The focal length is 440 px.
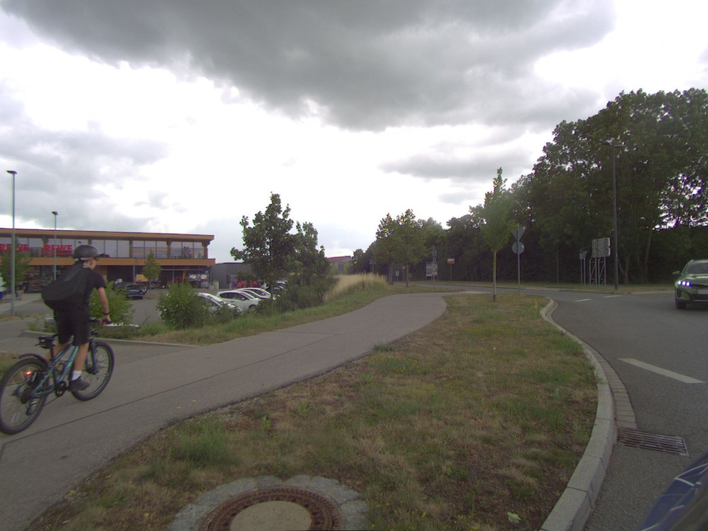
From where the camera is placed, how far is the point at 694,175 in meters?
41.3

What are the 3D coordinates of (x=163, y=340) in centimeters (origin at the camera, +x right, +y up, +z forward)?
(-394, -149, 891)

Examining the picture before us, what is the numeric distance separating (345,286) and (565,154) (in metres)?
26.6

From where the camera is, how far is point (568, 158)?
4226 centimetres

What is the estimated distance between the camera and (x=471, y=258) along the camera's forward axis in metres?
60.1

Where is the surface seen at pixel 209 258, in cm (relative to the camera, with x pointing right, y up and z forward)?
(-2178, 106, 6509)

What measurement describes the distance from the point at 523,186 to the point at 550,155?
20033 mm

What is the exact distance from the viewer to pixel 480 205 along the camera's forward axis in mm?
18679

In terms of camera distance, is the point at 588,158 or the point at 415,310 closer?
the point at 415,310

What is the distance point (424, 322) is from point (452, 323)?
65 cm

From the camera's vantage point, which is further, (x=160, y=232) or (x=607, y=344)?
(x=160, y=232)

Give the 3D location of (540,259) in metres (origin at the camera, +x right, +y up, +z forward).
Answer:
(20.44, 0.70, 49.32)

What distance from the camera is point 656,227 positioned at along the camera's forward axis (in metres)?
45.5

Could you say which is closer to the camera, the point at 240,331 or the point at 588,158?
the point at 240,331

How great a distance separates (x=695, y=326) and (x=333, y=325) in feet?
26.4

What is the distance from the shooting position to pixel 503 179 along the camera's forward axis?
60.2ft

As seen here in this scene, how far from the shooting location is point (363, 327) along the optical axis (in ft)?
33.5

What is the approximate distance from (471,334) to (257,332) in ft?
14.9

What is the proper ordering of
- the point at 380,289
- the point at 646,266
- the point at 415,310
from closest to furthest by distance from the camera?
the point at 415,310 < the point at 380,289 < the point at 646,266

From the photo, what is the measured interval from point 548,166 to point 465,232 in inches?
843

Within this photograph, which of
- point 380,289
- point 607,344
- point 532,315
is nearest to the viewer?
point 607,344

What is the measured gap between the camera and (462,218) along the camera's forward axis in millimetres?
72918

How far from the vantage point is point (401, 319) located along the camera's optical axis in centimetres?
1172
